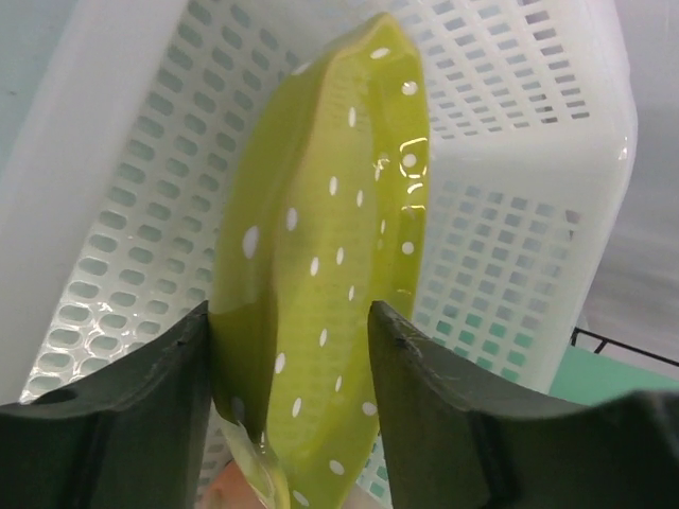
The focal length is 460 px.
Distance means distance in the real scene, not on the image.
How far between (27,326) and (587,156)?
259 millimetres

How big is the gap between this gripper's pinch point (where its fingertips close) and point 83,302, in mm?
82

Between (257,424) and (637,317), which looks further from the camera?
(637,317)

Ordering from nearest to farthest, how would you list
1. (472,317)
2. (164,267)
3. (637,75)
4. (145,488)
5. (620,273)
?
1. (145,488)
2. (164,267)
3. (472,317)
4. (637,75)
5. (620,273)

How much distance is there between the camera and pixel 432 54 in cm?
22.0

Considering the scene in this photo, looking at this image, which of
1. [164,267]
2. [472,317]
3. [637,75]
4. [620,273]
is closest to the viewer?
[164,267]

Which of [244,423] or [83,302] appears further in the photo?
[83,302]

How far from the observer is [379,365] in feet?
0.43

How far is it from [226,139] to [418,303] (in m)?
0.15

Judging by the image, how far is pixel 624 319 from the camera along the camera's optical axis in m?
0.65

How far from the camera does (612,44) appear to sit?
7.28 inches

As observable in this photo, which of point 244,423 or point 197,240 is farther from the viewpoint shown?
point 197,240

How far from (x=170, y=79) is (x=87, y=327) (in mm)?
99

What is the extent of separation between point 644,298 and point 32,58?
2.149ft

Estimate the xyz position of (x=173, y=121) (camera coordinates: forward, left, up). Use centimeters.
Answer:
(17.0, 6.4, 5.1)

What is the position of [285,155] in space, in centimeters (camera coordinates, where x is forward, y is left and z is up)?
(11.4, 1.4, 2.5)

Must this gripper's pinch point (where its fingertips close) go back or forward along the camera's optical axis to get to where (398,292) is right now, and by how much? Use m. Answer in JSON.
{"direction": "forward", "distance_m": 0.057}

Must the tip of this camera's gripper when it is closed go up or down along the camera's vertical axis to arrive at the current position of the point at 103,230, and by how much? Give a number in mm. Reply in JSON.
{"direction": "up", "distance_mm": 28}

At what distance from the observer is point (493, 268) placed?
0.897 feet

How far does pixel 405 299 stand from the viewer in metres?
0.21

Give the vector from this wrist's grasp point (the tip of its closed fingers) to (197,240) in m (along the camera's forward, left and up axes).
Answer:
(0.042, 0.046, 0.025)

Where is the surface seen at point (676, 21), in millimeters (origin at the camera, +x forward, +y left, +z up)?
(309, -214, 149)

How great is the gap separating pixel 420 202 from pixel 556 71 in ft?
0.27

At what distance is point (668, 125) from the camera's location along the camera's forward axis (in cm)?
37.2

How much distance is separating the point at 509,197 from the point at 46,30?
238mm

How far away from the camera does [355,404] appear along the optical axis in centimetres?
18.2

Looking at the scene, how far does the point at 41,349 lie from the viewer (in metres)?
0.15
